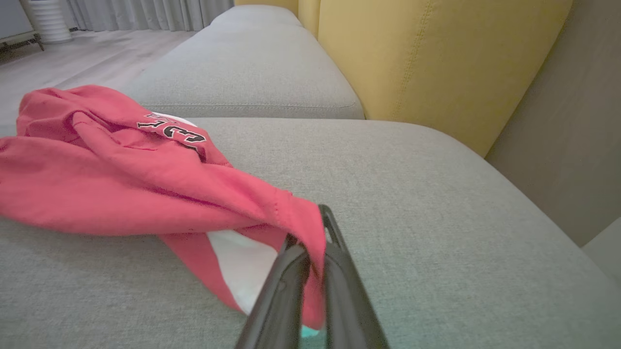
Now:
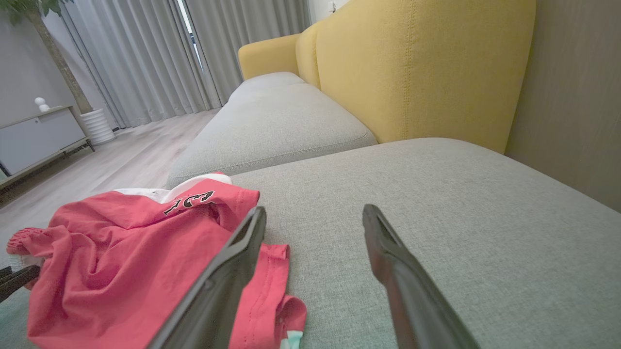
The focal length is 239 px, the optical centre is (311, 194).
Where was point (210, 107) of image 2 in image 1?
[190, 29]
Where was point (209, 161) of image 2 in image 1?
[166, 93]
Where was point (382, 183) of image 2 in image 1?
[359, 171]
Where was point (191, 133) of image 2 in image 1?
[162, 53]
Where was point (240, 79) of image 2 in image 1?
[230, 3]
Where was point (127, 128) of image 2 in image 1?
[87, 31]
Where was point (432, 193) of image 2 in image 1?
[410, 195]
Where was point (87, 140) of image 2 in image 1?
[36, 35]
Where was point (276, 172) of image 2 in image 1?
[240, 127]
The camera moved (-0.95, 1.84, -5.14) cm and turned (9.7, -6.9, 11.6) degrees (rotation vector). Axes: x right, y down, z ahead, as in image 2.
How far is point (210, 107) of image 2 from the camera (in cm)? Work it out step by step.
Match in image 1: (190, 29)
Lens distortion: small
With the camera's turn undone = (190, 29) rotated by (-9.7, 6.9, -11.6) degrees = (210, 110)
Shift in y = 110 - 107 = 3 px, too small to triangulate
Depth by eye ≈ 334.4 cm
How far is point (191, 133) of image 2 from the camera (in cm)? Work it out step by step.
Match in image 1: (162, 53)
Lens distortion: small
With the camera's turn undone = (162, 53) rotated by (-9.7, 6.9, -11.6) degrees = (190, 135)
Shift in y = 135 - 133 = 2 px, too small to triangulate
Depth by eye ≈ 233.8 cm
